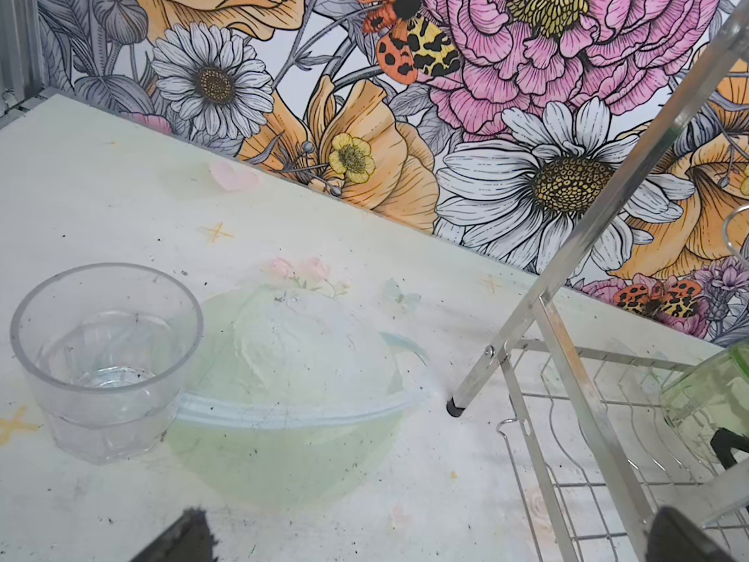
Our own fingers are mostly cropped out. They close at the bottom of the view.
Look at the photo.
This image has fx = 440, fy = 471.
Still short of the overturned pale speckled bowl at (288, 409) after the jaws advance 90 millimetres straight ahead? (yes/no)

yes

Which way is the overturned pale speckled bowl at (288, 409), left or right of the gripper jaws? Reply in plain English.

Aligning the TCP with the overturned pale speckled bowl at (288, 409) requires a shift to the left.

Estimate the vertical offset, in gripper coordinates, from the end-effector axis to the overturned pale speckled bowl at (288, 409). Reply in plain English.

In the tool frame, the vertical correction needed to align with the overturned pale speckled bowl at (288, 409) is 148 millimetres down.

